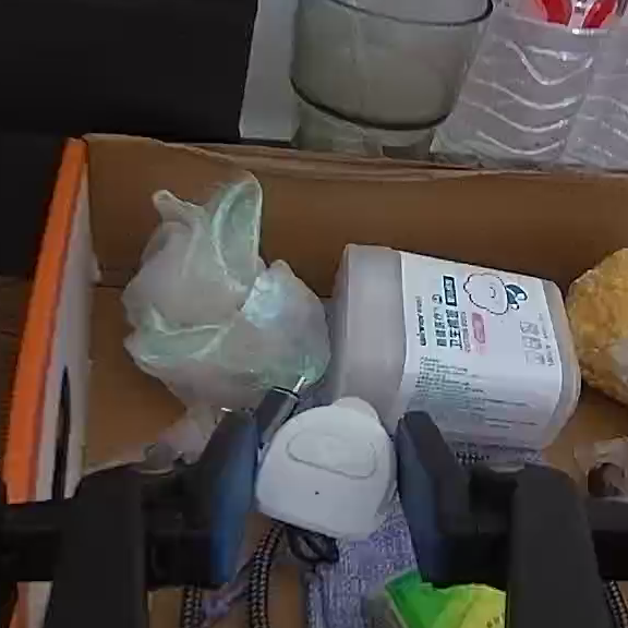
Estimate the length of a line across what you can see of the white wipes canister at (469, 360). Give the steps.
Physical size ≈ 8.6 cm
Edges: (330, 333), (579, 383)
Apparent size = √((579 - 330)² + (383 - 333)²) = 254 px
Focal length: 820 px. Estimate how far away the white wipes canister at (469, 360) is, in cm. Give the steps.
Depth = focal length × physical size / apparent size = 820 × 8.6 / 254 = 27.8 cm
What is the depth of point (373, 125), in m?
0.341
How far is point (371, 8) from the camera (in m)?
0.362
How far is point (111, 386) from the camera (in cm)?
27.8
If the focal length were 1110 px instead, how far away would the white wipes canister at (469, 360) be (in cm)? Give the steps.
Depth = focal length × physical size / apparent size = 1110 × 8.6 / 254 = 37.6 cm
